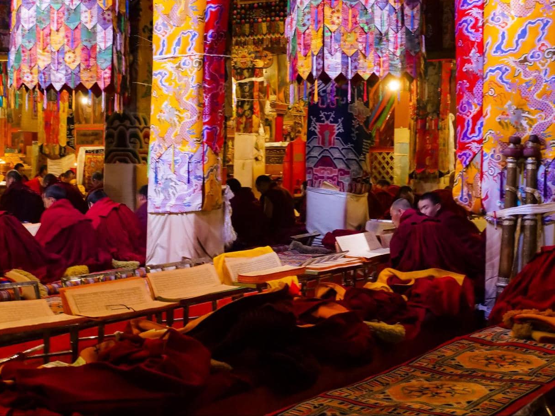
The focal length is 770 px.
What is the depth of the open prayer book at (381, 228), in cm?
875.8
